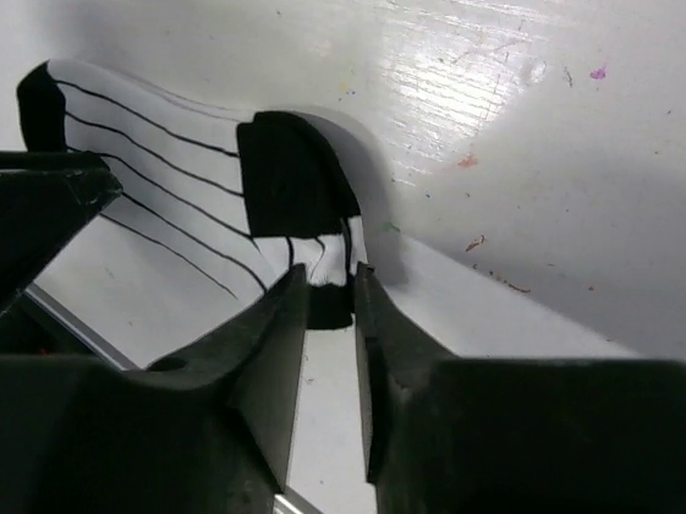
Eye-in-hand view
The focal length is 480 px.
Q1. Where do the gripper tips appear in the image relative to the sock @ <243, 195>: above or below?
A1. below

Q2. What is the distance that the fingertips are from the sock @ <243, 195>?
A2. approximately 61 millimeters

